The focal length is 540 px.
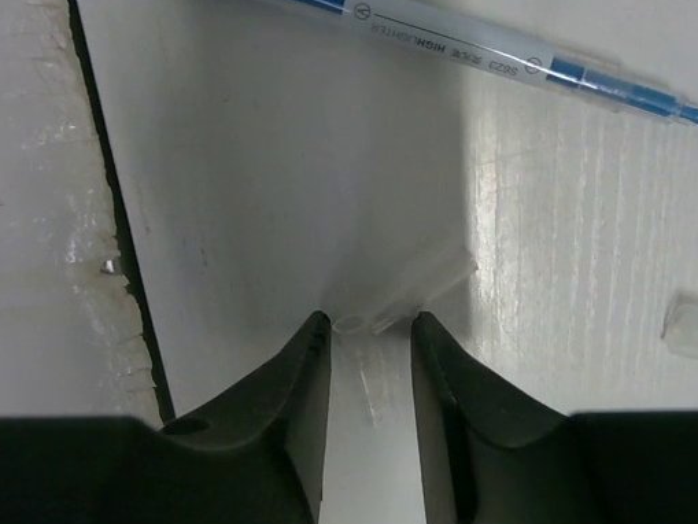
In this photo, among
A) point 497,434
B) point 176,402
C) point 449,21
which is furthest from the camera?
point 176,402

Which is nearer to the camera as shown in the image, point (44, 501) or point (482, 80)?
point (44, 501)

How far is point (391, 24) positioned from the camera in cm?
12.1

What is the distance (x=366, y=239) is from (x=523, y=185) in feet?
0.139

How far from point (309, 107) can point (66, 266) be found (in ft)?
0.258

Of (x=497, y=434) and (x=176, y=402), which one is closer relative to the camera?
(x=497, y=434)

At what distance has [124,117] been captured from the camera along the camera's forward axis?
5.33 inches

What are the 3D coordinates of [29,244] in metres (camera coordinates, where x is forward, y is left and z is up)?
(0.147, 0.085, 0.005)

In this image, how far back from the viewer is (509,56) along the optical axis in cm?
12.2

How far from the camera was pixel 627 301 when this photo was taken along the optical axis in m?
0.143

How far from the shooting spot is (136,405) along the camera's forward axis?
6.43 inches

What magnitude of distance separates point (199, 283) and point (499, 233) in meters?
0.082

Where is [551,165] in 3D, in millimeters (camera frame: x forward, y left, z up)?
(132, -51, 24)

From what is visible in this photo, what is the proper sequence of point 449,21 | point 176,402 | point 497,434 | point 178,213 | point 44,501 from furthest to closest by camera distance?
point 176,402
point 178,213
point 449,21
point 497,434
point 44,501

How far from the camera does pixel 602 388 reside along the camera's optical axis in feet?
0.503

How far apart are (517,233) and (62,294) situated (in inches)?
4.89

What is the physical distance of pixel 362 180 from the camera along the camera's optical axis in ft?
0.449

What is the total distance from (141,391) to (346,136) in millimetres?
96

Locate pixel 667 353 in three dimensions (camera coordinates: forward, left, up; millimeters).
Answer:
(148, -90, -26)

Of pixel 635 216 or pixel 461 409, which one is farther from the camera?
pixel 635 216

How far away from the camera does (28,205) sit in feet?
0.468

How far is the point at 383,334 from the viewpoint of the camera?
0.152 meters

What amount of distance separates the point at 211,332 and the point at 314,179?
2.12 inches
